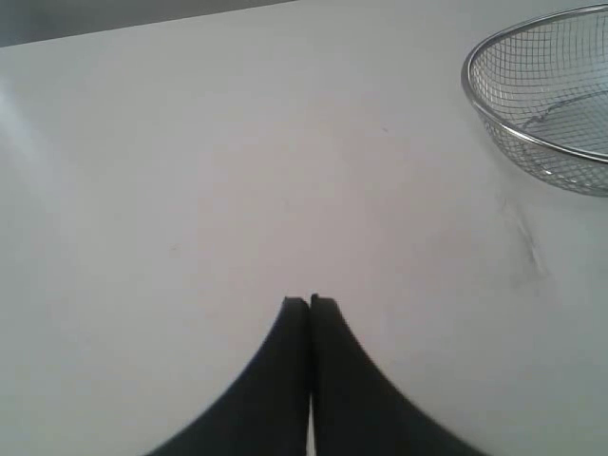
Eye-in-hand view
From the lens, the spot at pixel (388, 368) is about 9.6 inches away.
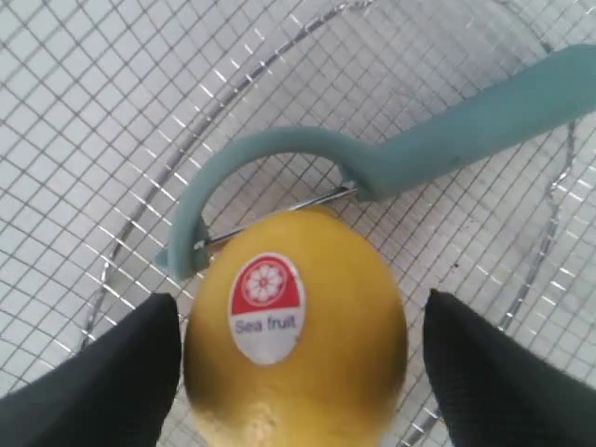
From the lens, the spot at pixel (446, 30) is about 7.0 inches away.
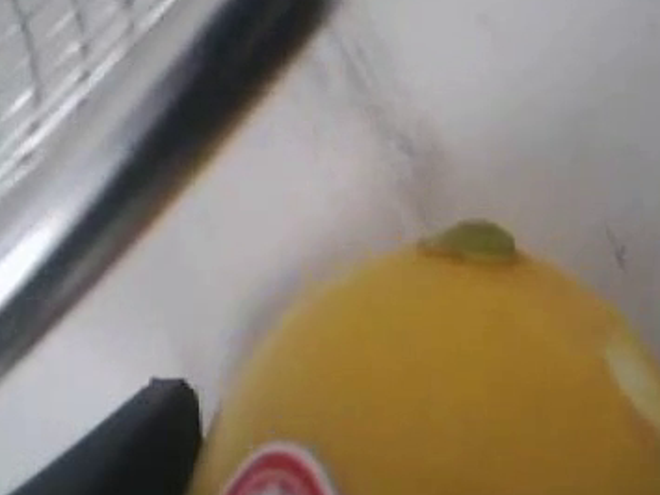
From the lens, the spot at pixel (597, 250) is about 4.8 inches away.
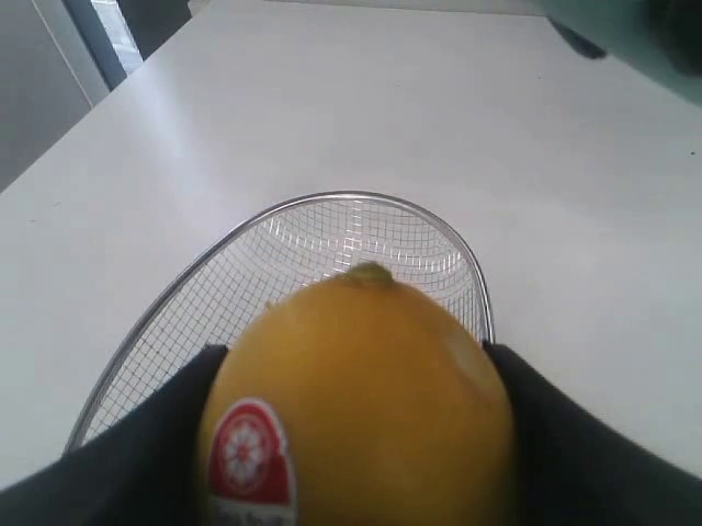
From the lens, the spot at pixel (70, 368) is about 16.0 inches away.
